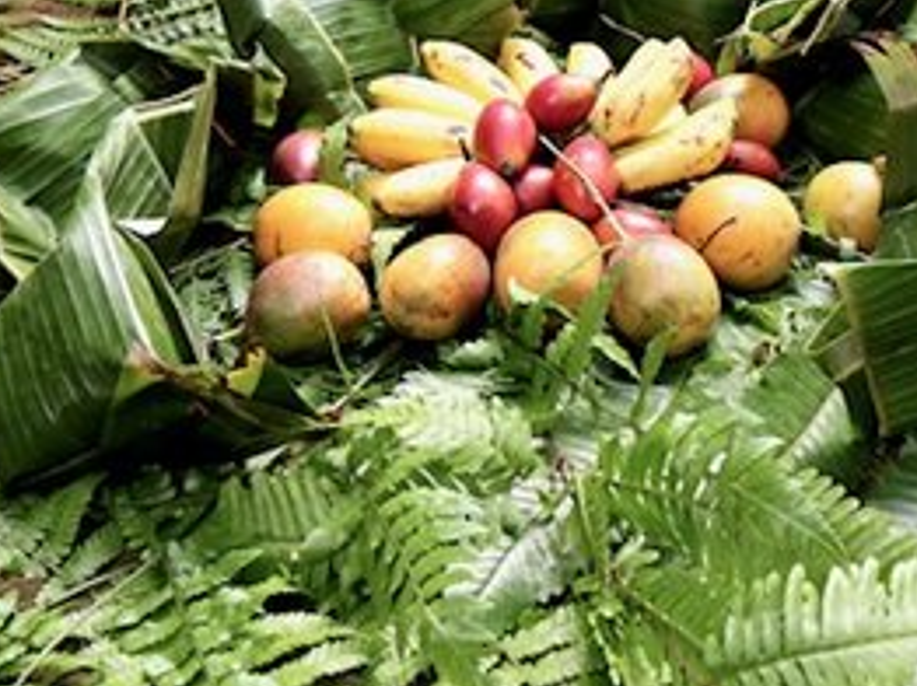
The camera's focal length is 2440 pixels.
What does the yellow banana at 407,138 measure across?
~0.03 m.
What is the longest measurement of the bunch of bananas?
~0.25 m.
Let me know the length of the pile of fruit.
~0.40 m.
